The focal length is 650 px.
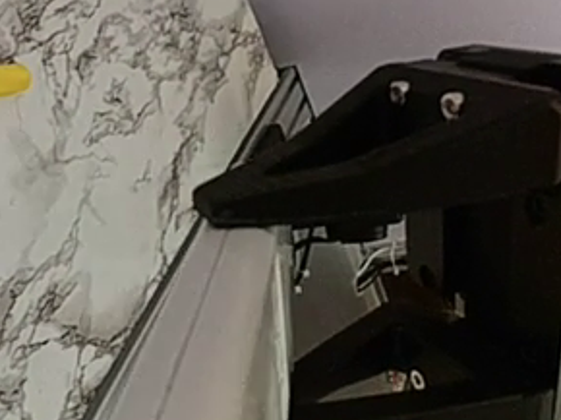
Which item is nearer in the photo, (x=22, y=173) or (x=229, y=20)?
(x=22, y=173)

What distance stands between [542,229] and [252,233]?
75mm

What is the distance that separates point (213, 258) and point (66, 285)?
293 millimetres

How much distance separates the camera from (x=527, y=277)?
0.533ft

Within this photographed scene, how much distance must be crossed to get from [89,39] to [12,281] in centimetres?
18.4

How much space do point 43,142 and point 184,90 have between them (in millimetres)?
184

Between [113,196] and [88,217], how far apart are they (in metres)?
0.032

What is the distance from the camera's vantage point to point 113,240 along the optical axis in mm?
432

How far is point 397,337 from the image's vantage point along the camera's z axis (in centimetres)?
19.9

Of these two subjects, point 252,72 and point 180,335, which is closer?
point 180,335

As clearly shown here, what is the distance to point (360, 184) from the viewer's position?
13.4 cm

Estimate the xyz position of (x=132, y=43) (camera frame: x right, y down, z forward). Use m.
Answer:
(-0.113, -0.126, 0.480)

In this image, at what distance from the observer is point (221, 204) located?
131 millimetres

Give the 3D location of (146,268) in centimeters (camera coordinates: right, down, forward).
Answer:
(-9.6, 4.2, 46.1)

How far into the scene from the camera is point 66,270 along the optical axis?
1.266 feet

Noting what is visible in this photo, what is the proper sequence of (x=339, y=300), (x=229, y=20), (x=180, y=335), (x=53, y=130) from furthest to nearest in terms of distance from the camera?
(x=339, y=300)
(x=229, y=20)
(x=53, y=130)
(x=180, y=335)

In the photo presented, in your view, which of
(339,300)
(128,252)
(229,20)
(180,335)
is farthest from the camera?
(339,300)

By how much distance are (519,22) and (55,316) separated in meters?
0.556

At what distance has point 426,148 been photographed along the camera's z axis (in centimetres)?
13.4

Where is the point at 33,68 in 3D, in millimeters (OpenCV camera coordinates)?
(-153, -86, 380)

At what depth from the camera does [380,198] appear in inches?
5.34

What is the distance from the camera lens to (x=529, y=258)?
0.160m
